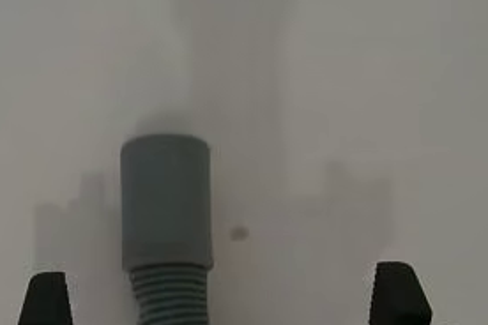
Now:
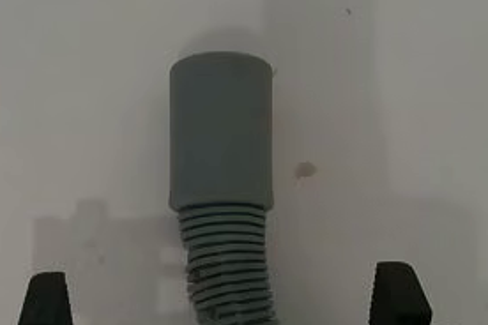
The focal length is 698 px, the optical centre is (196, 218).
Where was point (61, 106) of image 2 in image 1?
[23, 183]
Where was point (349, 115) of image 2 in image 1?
[275, 191]
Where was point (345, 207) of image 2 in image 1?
[274, 270]
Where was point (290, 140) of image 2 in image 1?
[226, 212]
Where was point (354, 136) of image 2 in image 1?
[280, 209]
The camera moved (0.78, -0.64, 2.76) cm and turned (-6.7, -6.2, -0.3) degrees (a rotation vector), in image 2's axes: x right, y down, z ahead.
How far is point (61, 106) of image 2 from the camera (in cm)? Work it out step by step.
Same point in image 1: (23, 183)
Lens distortion: small
Corrected for the turn = (23, 183) rotated by (6.7, 6.2, 0.3) degrees = (100, 101)
Disparity in x = 100 - 61 = 39 px
Pixels from centre = 100 - 196 = -96 px
Depth = (focal length × move right - pixels from centre × move ahead) / disparity = (698 × 0.78 - (-96) × 2.76) / 39 = (544.44 - (-264.96)) / 39 = 809.4 / 39 = 20.8 cm
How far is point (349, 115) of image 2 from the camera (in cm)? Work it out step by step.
Same point in image 1: (275, 191)
Lens distortion: small
Corrected for the turn = (275, 191) rotated by (6.7, 6.2, 0.3) degrees = (355, 108)
Disparity in y = 108 - 115 = -7 px, too small to triangulate
Depth by eye ≈ 20.1 cm
